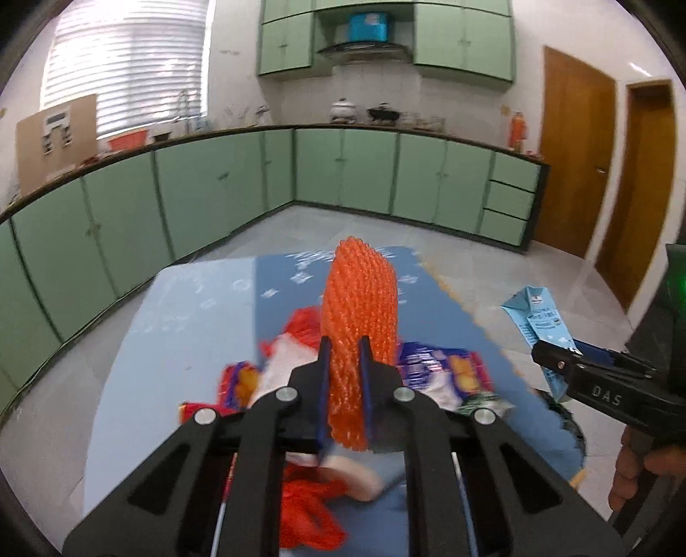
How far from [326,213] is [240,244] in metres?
0.871

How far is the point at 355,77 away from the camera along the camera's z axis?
6.723ft

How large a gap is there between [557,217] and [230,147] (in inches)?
113.98

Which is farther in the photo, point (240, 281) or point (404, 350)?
point (240, 281)

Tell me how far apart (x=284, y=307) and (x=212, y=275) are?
0.176 meters

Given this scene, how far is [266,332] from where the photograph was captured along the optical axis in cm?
34.5

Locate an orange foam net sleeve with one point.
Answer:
(358,317)

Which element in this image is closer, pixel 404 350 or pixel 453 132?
pixel 404 350

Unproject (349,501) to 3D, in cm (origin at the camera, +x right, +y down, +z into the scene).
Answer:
(0.4, 18.9, 16.8)

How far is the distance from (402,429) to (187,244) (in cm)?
169.8

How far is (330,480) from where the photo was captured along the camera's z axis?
16.6 centimetres

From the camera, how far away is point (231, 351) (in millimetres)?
309

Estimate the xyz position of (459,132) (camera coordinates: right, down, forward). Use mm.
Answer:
(1050, -1366, 1976)

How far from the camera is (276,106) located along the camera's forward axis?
2.399m

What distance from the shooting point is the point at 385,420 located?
69 mm

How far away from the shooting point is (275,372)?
21.9 centimetres

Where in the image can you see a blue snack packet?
(437, 368)

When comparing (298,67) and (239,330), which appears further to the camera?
(298,67)

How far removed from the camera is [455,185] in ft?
5.841
